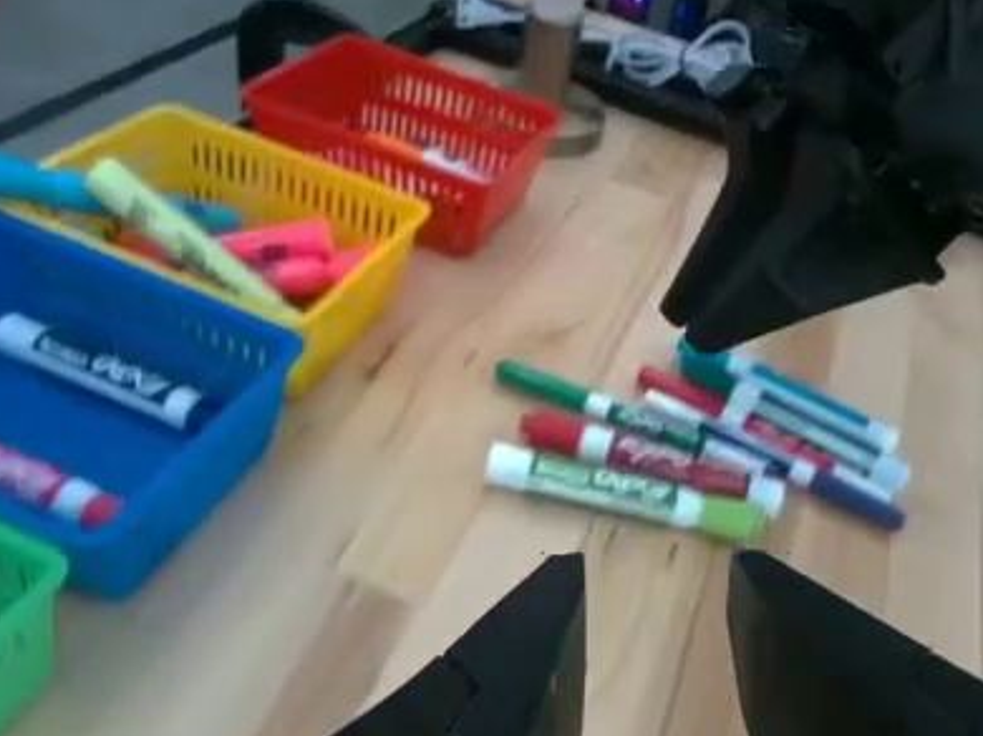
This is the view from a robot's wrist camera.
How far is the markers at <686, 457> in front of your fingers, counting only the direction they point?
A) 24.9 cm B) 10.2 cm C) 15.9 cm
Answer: A)
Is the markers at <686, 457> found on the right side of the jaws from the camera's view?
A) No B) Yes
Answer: B)
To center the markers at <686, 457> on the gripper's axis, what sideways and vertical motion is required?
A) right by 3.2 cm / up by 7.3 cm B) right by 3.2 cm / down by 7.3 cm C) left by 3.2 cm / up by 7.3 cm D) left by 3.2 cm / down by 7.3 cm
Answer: B)
